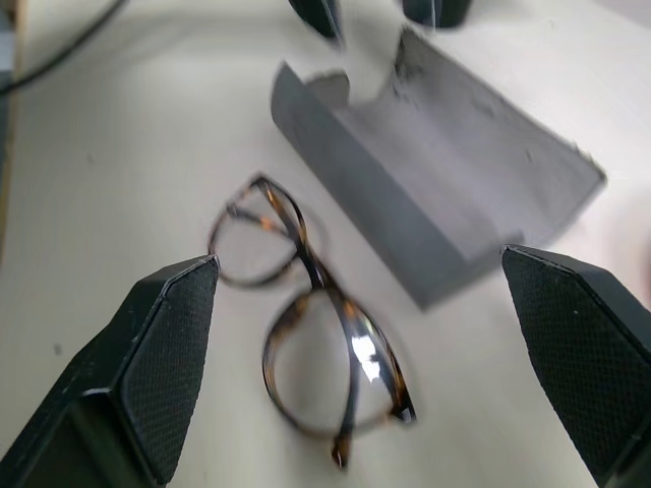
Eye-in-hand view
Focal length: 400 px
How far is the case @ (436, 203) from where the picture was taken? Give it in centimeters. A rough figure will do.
23
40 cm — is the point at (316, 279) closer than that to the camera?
Yep.
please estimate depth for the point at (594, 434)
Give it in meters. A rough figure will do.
0.07
